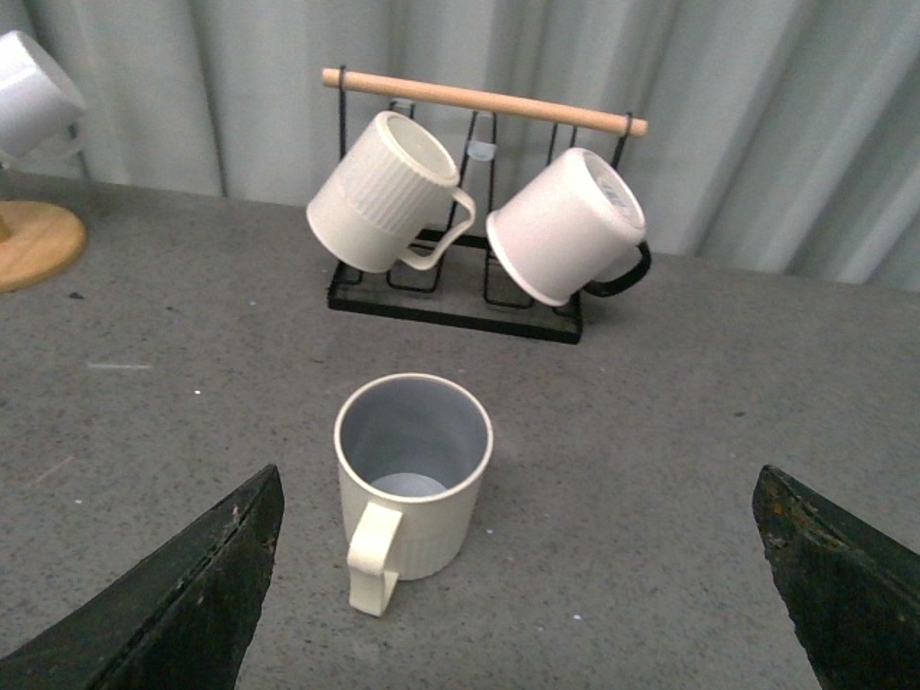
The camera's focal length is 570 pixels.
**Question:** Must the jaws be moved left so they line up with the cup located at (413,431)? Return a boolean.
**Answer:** True

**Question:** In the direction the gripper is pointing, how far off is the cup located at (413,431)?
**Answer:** 0.206 m.

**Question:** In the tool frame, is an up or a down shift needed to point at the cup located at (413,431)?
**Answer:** Down.

